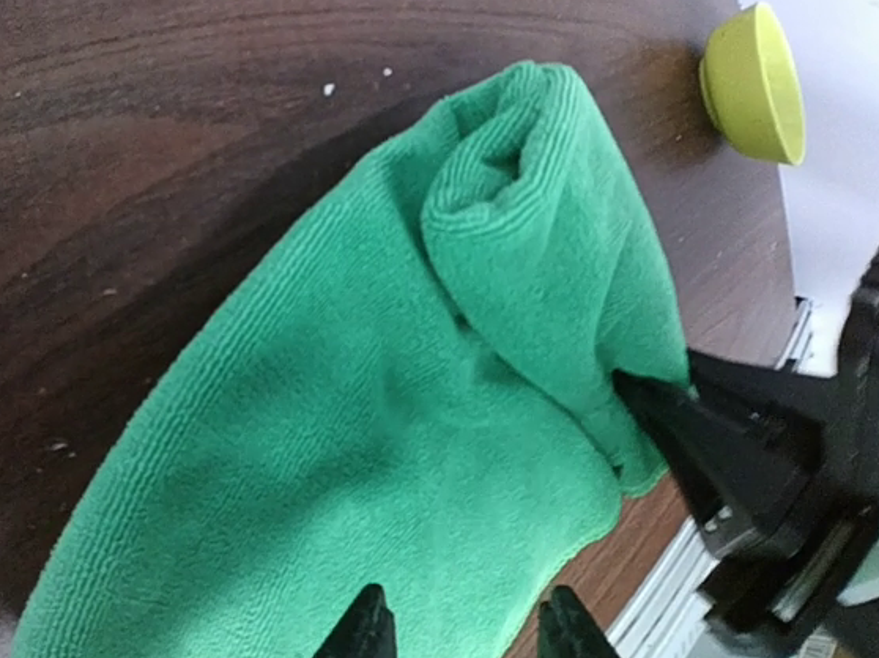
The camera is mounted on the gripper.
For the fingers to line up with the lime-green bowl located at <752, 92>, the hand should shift 17 centimeters right.
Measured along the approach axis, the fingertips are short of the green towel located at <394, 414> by 5 centimeters.
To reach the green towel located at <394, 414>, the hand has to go left.
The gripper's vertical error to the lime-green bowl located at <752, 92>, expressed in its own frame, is 11 centimeters up.
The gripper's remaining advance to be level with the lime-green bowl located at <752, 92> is 23 centimeters.
